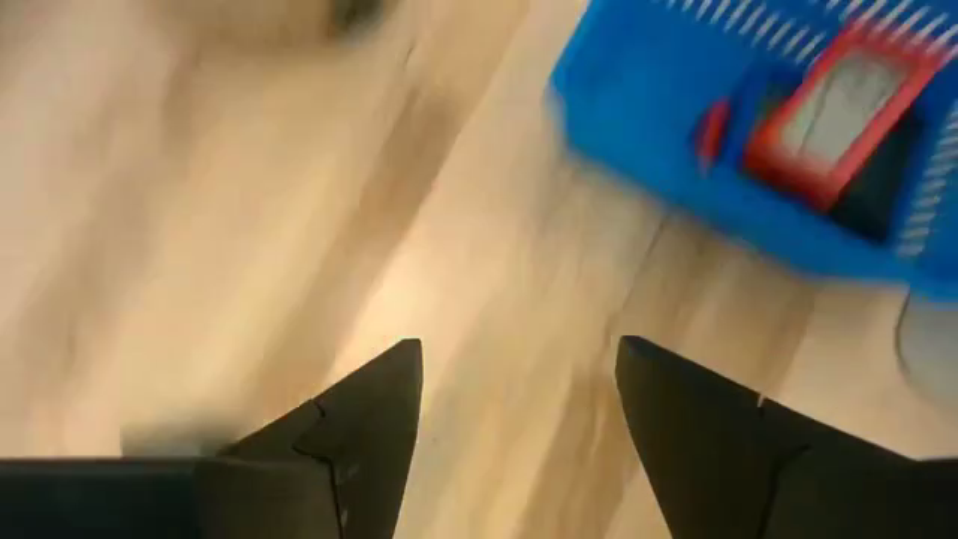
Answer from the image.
What's the remaining forward stroke to the small red-framed digital clock?
A) 9.0 centimeters B) 4.3 centimeters C) 18.9 centimeters D) 2.1 centimeters
A
In the gripper's frame, what is the left/right and up/down move toward the blue slatted plastic bin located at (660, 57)?
A) right: 7.5 centimeters / down: 7.4 centimeters B) left: 7.5 centimeters / down: 7.4 centimeters C) right: 7.5 centimeters / up: 7.4 centimeters D) left: 7.5 centimeters / up: 7.4 centimeters
C
Does the small red-framed digital clock appear on the left or right relative to the tool tip?
A) right B) left
A
